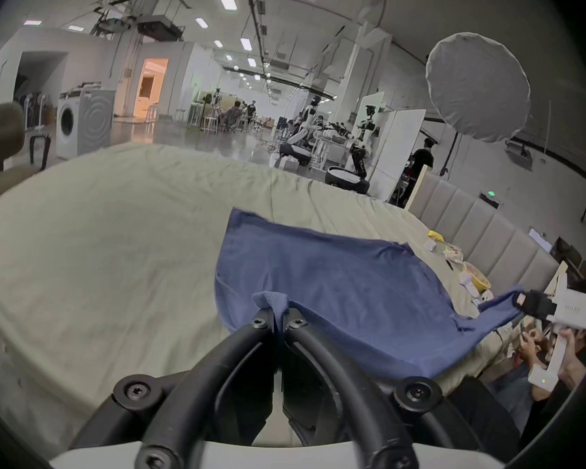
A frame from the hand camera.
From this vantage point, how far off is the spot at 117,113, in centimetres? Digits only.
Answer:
399.6
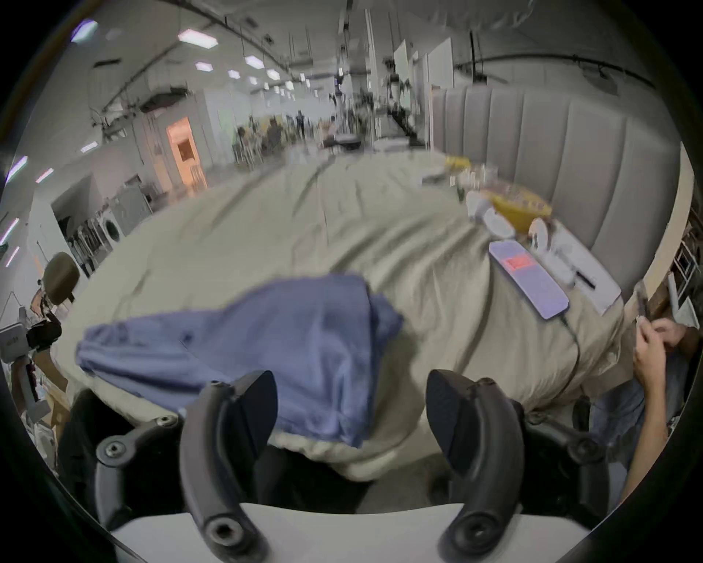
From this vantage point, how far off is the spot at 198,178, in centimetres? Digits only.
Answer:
475.7
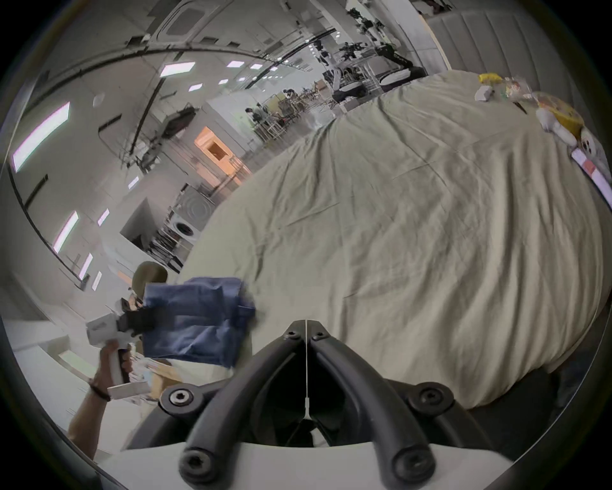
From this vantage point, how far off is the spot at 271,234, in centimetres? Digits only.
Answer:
46.3
